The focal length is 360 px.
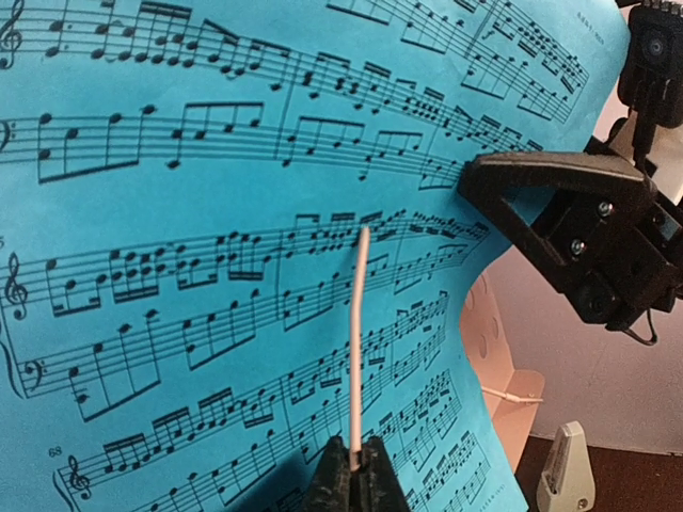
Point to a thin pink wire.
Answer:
(355, 341)

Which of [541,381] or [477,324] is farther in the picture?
[541,381]

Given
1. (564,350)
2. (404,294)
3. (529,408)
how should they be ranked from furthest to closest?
1. (564,350)
2. (529,408)
3. (404,294)

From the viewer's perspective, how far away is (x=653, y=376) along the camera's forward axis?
57.2 cm

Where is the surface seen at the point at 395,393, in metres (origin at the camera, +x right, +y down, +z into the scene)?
(0.018, 0.051, 0.138)

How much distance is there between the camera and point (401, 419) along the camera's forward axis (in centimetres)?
13.9

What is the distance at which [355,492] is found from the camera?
72 mm

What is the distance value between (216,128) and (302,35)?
0.089 ft

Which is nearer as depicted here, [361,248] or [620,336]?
[361,248]

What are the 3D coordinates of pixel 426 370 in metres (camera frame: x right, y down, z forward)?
(0.033, 0.046, 0.153)

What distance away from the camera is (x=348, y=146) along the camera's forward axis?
0.085 m

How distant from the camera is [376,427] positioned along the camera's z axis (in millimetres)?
128

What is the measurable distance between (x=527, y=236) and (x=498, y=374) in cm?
18.6

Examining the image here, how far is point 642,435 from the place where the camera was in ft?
1.942

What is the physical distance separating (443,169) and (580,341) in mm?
794

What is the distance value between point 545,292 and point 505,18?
2.565 ft

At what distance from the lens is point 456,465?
5.79 inches

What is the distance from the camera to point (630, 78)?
4.24 inches
